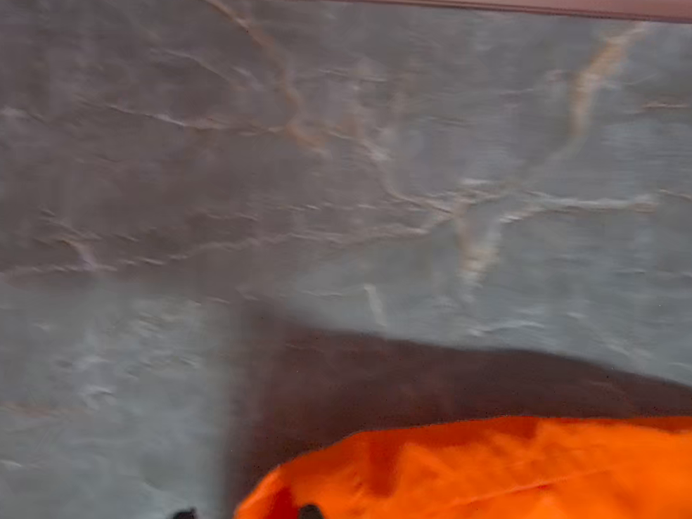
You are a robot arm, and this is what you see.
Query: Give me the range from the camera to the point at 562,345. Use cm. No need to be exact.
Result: Roughly 18 cm from the viewpoint.
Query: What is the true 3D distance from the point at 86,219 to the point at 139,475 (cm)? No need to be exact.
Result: Around 8 cm, point to point.
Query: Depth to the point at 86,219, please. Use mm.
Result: Roughly 151 mm.
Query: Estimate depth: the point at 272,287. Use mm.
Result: Around 164 mm.
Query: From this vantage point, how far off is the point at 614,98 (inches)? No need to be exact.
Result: Approximately 8 in.
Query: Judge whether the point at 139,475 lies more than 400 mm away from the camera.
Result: No.
